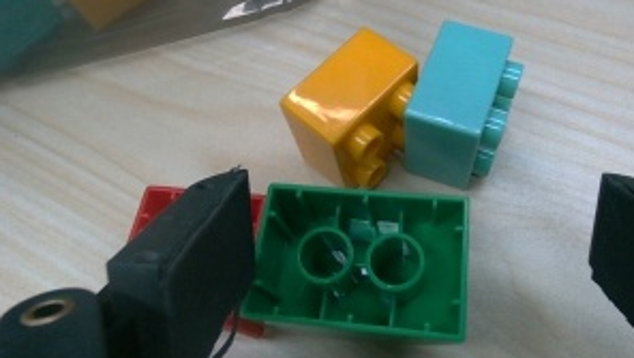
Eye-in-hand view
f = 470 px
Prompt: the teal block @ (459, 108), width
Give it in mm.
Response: 23mm

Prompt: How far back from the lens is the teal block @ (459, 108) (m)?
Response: 0.111m

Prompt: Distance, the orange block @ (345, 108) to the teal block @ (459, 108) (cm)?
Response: 2.7cm

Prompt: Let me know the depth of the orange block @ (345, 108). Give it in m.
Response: 0.113m

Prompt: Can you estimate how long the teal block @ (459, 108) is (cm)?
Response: 4.1cm

